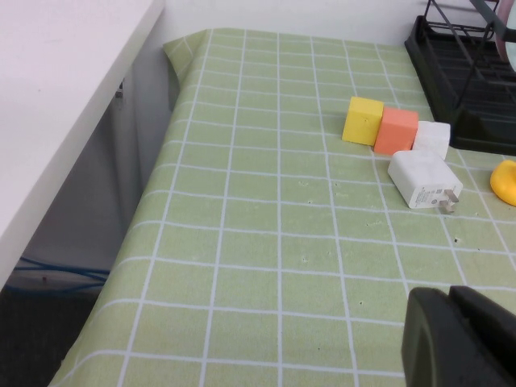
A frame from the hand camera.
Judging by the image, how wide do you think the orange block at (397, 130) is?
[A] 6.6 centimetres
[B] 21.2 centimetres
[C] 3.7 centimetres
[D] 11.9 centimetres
[C]
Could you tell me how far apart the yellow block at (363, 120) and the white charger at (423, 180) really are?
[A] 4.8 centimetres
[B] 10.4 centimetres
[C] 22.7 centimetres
[B]
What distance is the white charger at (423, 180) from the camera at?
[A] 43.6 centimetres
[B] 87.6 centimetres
[A]
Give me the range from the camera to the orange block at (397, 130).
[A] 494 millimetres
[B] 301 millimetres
[A]
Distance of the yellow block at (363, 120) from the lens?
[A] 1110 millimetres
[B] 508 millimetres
[B]
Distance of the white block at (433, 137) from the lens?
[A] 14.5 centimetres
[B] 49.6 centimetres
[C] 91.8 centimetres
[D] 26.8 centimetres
[B]
